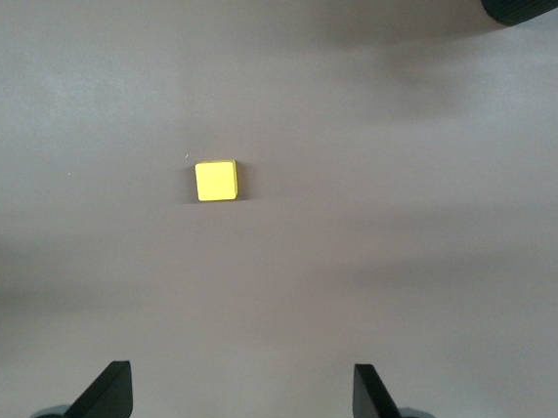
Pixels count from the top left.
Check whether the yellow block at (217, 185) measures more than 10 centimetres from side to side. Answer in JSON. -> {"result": false}
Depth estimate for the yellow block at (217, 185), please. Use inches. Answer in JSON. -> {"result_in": 19.7}
